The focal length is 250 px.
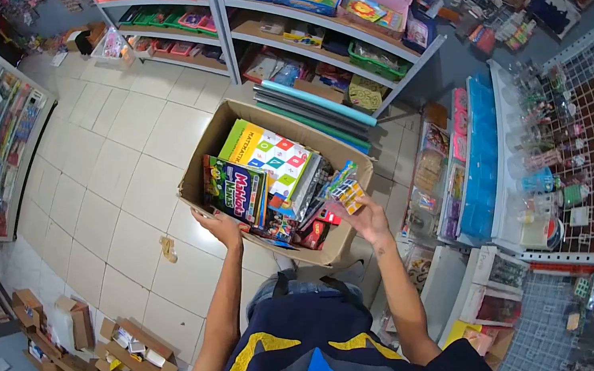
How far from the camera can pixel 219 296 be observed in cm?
42.6

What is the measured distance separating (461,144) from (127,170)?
1.969m

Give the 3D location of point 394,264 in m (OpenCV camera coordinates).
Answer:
(0.202, 0.161, 0.460)

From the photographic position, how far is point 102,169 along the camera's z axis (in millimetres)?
1313

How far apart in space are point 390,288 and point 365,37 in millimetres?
889

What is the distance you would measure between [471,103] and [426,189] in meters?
0.575

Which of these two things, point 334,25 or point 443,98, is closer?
point 334,25

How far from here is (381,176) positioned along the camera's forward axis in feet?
4.932

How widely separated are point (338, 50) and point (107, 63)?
1.793 m

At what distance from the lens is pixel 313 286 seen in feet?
1.881

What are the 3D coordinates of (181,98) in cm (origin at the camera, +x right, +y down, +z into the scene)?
(-76.4, -58.5, 144.8)

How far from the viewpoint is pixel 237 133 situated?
0.705m

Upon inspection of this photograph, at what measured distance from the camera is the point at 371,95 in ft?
4.319

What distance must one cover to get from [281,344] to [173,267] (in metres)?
1.224

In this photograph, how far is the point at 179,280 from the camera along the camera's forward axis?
1.269 m

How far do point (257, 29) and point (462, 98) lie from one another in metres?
1.122

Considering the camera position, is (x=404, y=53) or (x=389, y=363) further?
(x=404, y=53)

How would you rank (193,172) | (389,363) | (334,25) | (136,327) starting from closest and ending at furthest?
(389,363) → (193,172) → (334,25) → (136,327)

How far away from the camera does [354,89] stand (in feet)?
4.471

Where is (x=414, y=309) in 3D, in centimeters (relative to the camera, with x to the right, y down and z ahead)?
(22.9, 23.7, 39.5)

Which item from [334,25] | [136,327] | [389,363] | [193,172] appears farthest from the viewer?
[136,327]

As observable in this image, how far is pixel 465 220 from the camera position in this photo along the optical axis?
2.742ft
